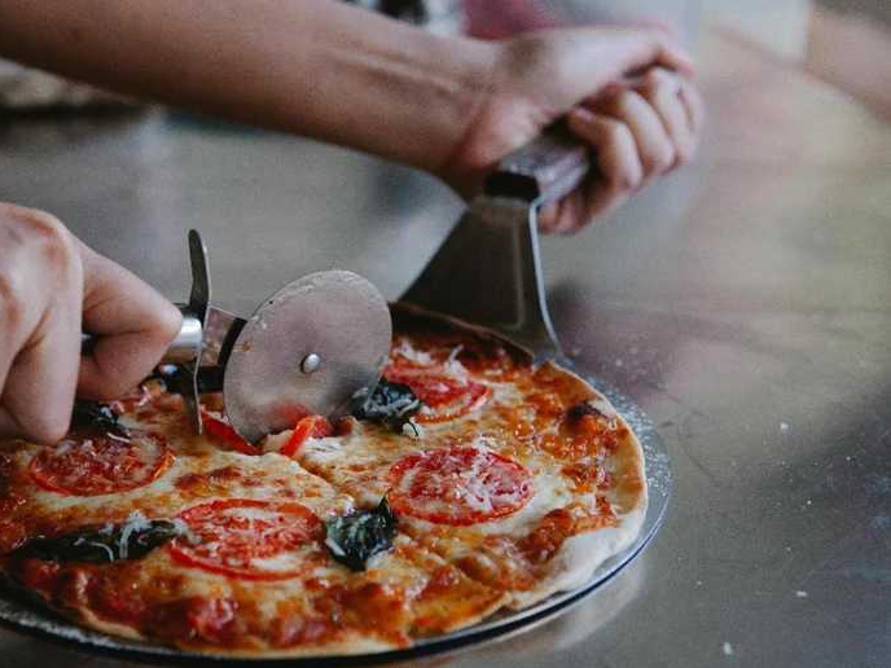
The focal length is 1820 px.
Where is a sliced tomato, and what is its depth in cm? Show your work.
Position in the image: (251, 539)
Opposite edges: (167, 545), (323, 540)
Apparent size = sqrt((323 - 167)^2 + (545 - 540)^2) = 156 px
Real size ≈ 5.5 cm
Depth = focal length * real size / apparent size = 1820 * 5.5 / 156 = 64.2 cm
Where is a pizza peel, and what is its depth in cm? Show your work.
Position in the image: (505, 245)
Opposite edges: (472, 322), (557, 128)
Apparent size = sqrt((557 - 472)^2 + (322 - 128)^2) = 212 px
Real size ≈ 9.7 cm
Depth = focal length * real size / apparent size = 1820 * 9.7 / 212 = 83.3 cm
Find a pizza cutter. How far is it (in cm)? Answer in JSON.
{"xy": [262, 348], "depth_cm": 69.2}
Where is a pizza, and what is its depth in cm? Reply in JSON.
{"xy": [310, 506], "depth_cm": 66.8}
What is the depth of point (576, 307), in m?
0.907
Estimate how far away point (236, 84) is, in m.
0.946
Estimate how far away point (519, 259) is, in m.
0.825
